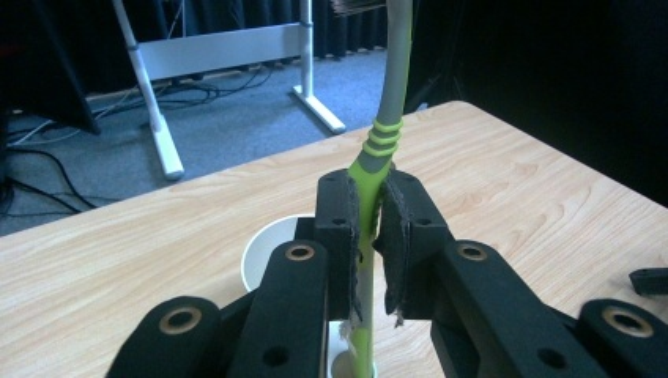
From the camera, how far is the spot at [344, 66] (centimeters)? Around 222.0 cm.
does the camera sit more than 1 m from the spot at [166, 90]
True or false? true
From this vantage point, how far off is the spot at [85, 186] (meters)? 1.288 m.
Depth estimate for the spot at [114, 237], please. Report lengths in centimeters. About 33.2 cm from the camera.
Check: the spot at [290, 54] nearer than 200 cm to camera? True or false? true
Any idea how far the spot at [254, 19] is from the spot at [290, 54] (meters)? That's roughly 0.438 m.
